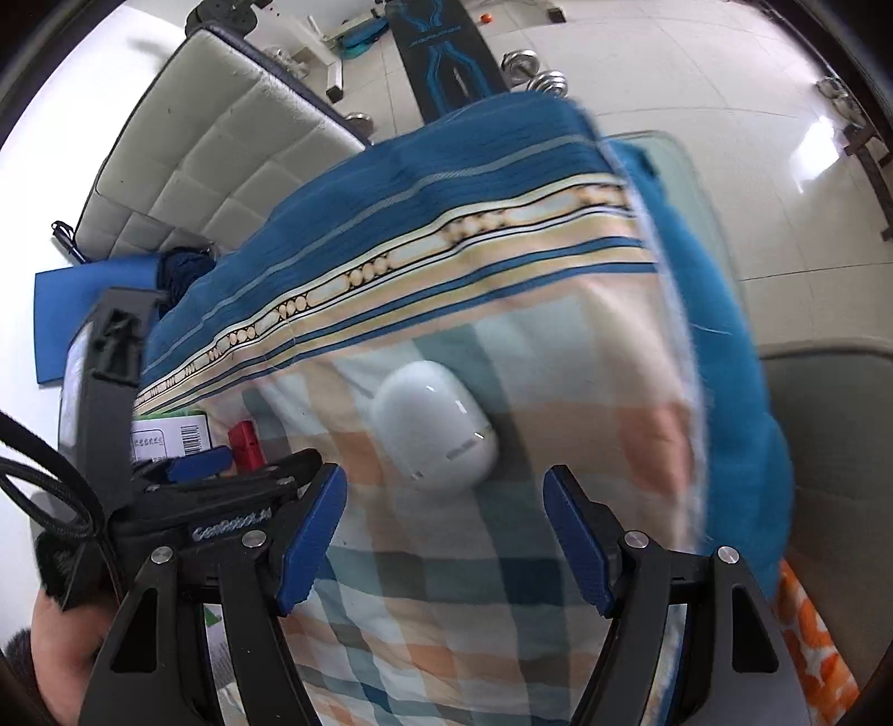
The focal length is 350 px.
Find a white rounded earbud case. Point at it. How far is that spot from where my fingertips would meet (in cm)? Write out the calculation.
Where the fingertips would meet: at (446, 474), depth: about 12.9 cm
White rounded earbud case: at (436, 428), depth: about 11.7 cm
Forward = object depth - fingertip depth = 11.7 - 12.9 = -1.2 cm
Right of the fingertips: about -0.4 cm
Down from the fingertips: about -2.0 cm
Straight-line distance = sqrt(forward^2 + right^2 + down^2) = sqrt((-1.2)^2 + (-0.4)^2 + (-2.0)^2) = 2.4 cm
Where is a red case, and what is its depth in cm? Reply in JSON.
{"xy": [246, 444], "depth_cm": 19.1}
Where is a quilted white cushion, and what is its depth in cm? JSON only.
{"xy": [185, 162], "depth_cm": 36.7}
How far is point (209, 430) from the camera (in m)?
0.220
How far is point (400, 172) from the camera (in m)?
0.118
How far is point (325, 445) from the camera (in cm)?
15.8
